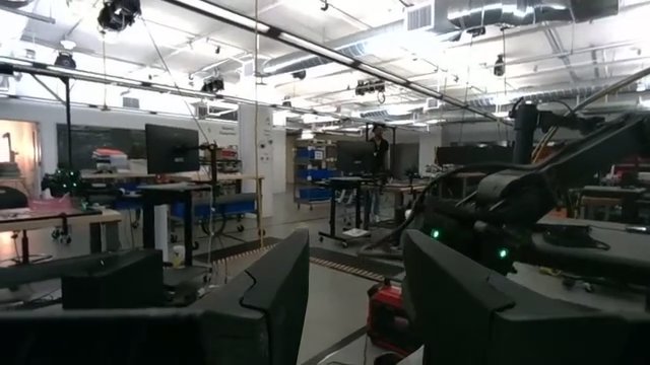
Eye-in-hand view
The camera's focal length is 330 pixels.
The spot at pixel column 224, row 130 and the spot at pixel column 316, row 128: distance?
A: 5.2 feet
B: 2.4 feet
A
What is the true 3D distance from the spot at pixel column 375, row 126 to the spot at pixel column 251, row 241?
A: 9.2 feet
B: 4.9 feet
A
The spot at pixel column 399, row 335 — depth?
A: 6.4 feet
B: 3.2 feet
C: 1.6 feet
A
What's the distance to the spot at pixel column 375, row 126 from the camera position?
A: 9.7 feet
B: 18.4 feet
B
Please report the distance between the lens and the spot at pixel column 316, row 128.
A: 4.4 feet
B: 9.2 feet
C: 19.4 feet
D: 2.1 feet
C
